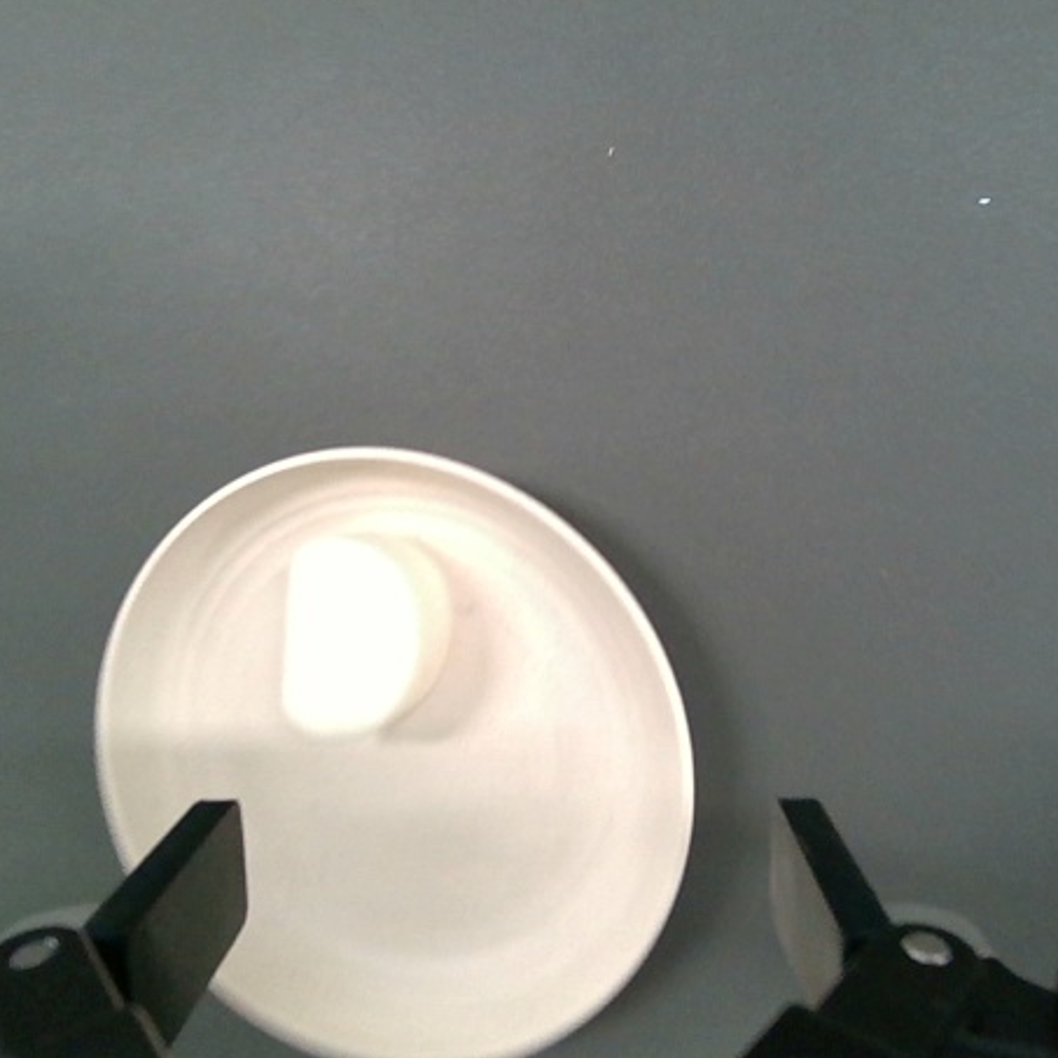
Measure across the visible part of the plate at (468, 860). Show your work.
Actual span ≈ 19.3 cm
Opposite edges: (213, 498), (585, 1019)
Span in pixels = √((585 − 213)² + (1019 − 498)²) = 640 px
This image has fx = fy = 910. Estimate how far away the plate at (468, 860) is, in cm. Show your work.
Distance = focal length × actual span ÷ span in pixels = 910 × 19.3 ÷ 640 = 27.4 cm
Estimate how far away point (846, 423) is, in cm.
26.5
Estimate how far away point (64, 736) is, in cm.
32.7
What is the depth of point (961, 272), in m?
0.256
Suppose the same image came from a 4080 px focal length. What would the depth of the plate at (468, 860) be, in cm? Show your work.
Distance = focal length × actual span ÷ span in pixels = 4080 × 19.3 ÷ 640 = 123.0 cm
